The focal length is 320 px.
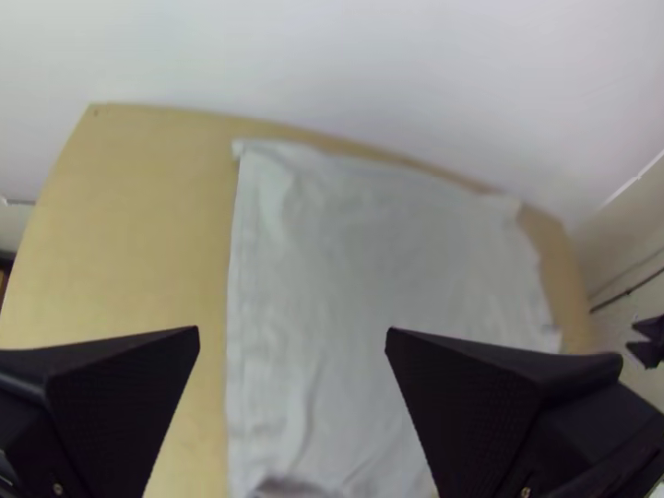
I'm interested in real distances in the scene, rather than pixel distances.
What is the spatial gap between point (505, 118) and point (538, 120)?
8.7cm

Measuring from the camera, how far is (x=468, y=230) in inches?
22.53

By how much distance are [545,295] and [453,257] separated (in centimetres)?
30.7

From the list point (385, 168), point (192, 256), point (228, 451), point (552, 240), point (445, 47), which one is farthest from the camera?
point (552, 240)

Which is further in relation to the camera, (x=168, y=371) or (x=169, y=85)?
(x=169, y=85)

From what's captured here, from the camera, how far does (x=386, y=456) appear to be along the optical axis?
322 millimetres

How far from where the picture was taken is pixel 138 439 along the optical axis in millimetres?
57

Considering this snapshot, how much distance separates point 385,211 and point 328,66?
0.798 ft

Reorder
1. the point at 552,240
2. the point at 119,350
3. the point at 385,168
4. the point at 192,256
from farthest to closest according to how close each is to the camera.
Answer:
1. the point at 552,240
2. the point at 385,168
3. the point at 192,256
4. the point at 119,350

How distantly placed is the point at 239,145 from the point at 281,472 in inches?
17.39

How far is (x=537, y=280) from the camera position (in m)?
0.608

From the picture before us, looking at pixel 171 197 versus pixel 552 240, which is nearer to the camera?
pixel 171 197

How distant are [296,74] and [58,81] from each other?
40.1 cm

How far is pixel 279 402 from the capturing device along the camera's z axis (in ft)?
1.018

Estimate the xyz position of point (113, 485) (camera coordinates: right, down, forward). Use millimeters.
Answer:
(-46, 54, 43)

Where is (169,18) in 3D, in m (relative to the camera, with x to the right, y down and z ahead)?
(-0.206, -0.314, 0.302)

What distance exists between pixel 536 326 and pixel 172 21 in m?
0.814

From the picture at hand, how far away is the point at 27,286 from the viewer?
24.0 centimetres

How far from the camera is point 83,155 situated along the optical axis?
1.115 feet

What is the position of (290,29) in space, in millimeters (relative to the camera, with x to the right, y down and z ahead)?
(-47, -303, 360)

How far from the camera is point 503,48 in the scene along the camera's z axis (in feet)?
1.258

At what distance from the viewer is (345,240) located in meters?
0.442

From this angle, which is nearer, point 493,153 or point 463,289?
point 463,289
